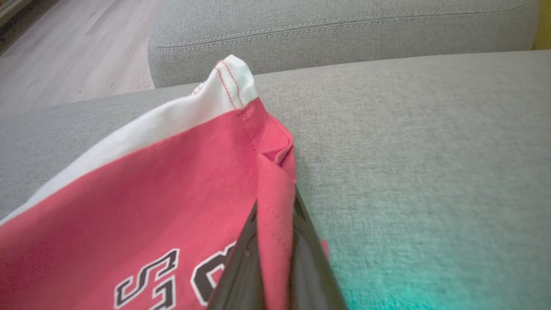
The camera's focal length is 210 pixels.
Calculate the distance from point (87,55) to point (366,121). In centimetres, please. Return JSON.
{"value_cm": 147.3}

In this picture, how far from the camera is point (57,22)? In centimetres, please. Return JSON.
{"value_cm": 137.7}

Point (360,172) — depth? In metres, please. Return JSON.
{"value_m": 0.118}

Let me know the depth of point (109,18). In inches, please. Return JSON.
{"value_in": 47.8}

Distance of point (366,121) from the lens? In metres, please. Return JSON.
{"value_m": 0.135}

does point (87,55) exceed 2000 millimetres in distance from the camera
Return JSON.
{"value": false}

